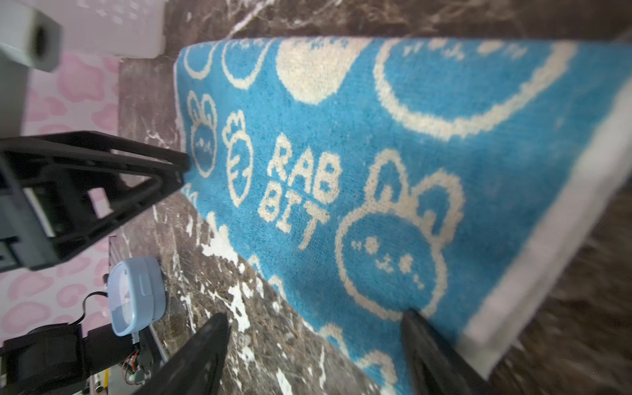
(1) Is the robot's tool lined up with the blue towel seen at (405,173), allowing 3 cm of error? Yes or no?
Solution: no
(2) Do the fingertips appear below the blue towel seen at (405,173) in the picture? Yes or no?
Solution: yes
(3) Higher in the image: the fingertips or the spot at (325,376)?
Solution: the fingertips
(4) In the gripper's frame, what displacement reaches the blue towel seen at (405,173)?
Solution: right 3.8 cm, up 5.5 cm, forward 2.2 cm
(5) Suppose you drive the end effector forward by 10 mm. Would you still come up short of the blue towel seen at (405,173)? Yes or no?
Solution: yes
